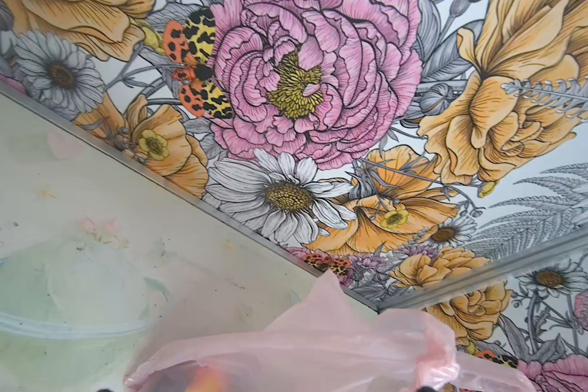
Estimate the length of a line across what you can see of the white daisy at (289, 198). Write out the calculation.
Real span ≈ 32.3 cm
Opposite edges: (222, 159), (341, 229)
Span in pixels = sqrt((341 - 222)^2 + (229 - 159)^2) = 138 px
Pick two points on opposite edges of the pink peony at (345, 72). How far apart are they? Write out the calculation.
Real span ≈ 32.0 cm
Opposite edges: (214, 72), (420, 72)
Span in pixels = 420 - 214 = 206 px
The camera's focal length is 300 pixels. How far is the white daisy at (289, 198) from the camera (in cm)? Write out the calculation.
Distance from the camera = focal length * real span / span in pixels = 300 * 32.3 / 138 = 70.2 cm
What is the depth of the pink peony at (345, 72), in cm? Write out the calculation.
Distance from the camera = focal length * real span / span in pixels = 300 * 32.0 / 206 = 46.6 cm
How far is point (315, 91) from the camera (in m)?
0.493
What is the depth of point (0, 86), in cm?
48.8
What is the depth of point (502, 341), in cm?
75.4
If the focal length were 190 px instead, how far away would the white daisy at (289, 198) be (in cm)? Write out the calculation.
Distance from the camera = focal length * real span / span in pixels = 190 * 32.3 / 138 = 44.5 cm
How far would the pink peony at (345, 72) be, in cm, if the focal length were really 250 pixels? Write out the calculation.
Distance from the camera = focal length * real span / span in pixels = 250 * 32.0 / 206 = 38.8 cm
